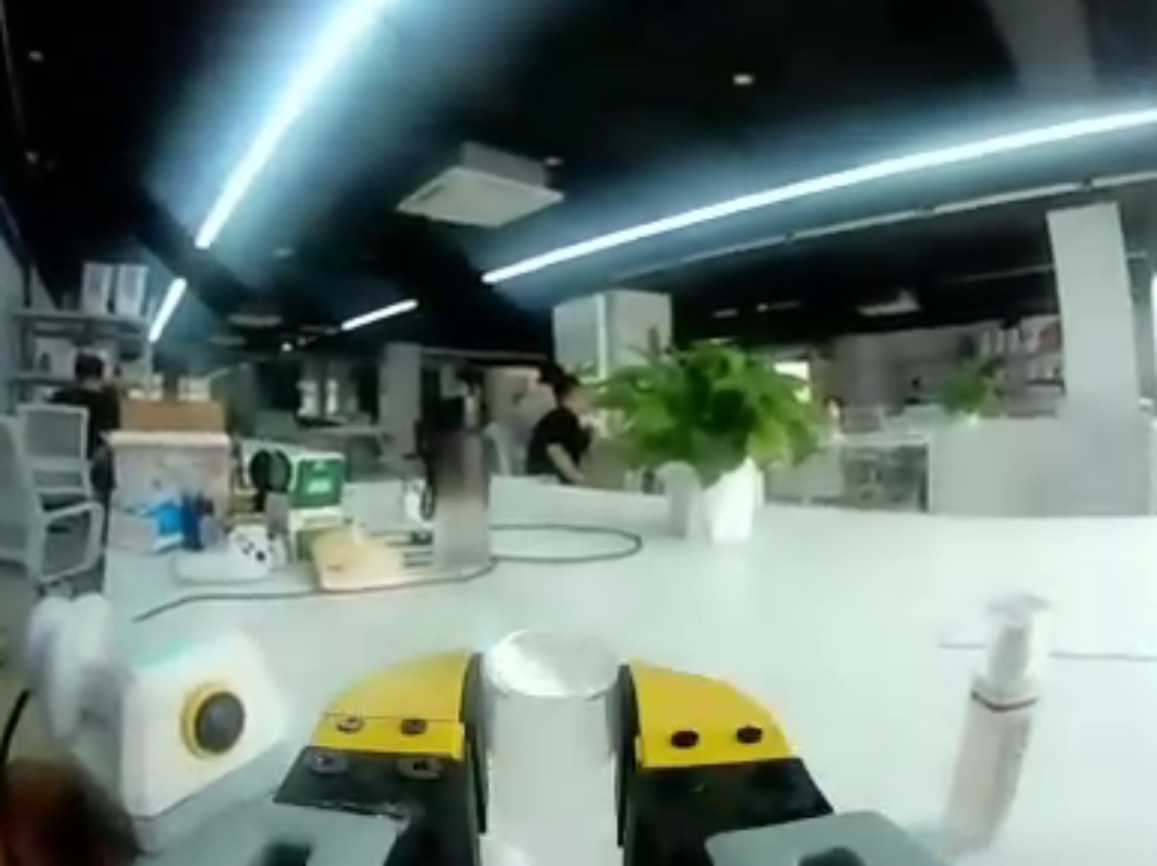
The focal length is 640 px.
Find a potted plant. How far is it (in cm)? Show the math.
Pixel: (708, 412)
Edge pixels: (660, 468), (794, 377)
Size in pixels = √((794 − 660)² + (468 − 377)²) = 162 px
Actual size ≈ 24.9 cm
Depth = focal length × actual size / size in pixels = 640 × 24.9 / 162 = 98.4 cm
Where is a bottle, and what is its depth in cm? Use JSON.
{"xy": [1002, 705], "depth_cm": 18.9}
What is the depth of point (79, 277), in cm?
407.7
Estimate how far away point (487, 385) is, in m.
5.757
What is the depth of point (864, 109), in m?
3.159
